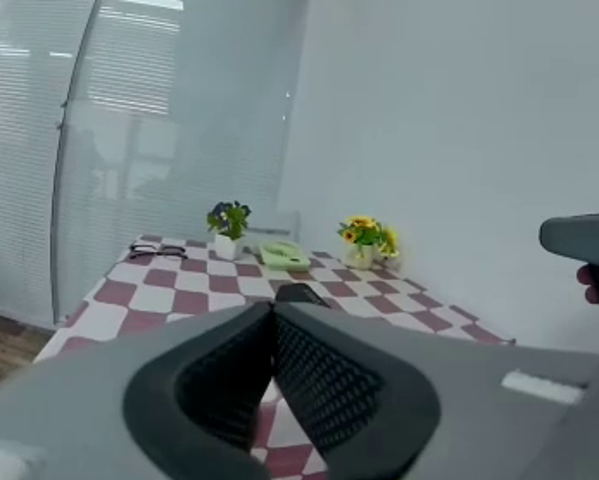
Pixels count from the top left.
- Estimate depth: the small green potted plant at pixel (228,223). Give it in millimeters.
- roughly 652 millimeters
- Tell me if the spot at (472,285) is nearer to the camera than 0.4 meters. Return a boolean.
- false
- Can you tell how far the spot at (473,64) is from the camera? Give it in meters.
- roughly 0.551 meters
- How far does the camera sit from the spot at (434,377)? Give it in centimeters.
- roughly 6.3 centimeters
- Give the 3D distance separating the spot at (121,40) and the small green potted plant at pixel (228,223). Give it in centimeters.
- roughly 106.5 centimeters
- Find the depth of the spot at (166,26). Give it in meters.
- roughly 0.848 meters
